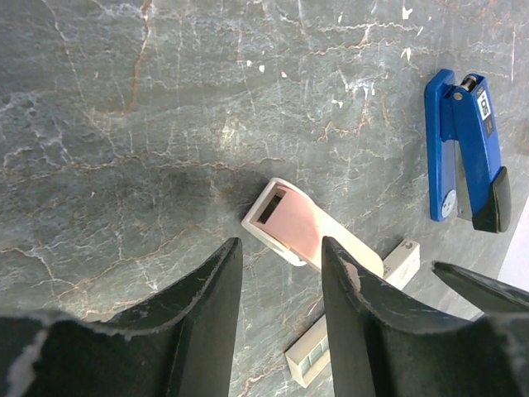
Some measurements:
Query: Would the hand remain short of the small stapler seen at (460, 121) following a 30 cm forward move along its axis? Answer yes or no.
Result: no
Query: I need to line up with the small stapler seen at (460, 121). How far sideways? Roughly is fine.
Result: 13 cm right
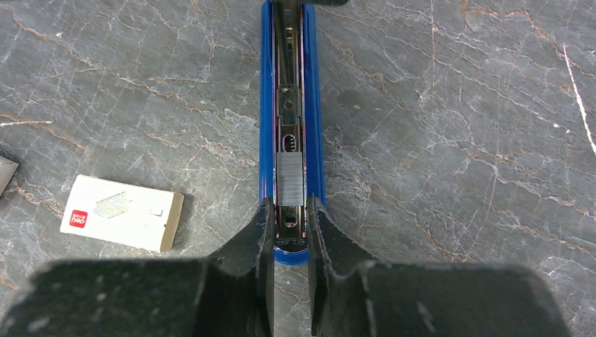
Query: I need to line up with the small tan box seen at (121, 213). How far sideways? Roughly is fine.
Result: 9 cm left
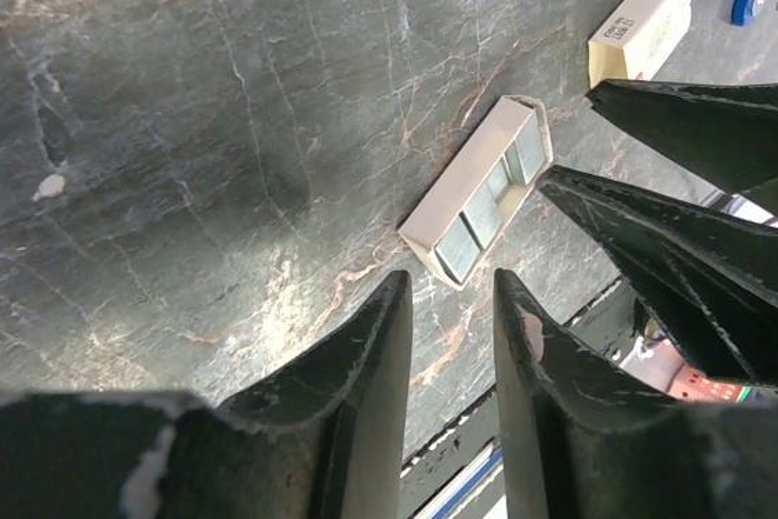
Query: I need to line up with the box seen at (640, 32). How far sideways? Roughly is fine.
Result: 7 cm right
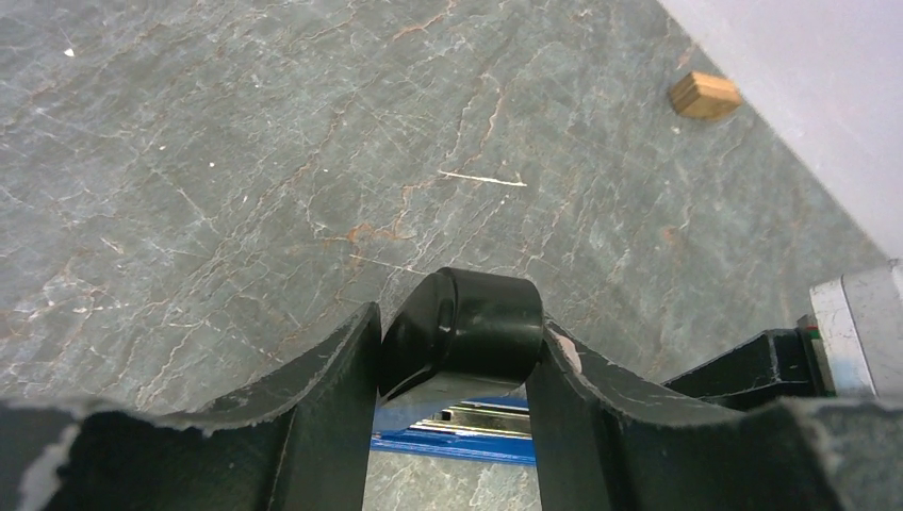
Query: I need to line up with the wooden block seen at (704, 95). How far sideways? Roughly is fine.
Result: 23 cm right
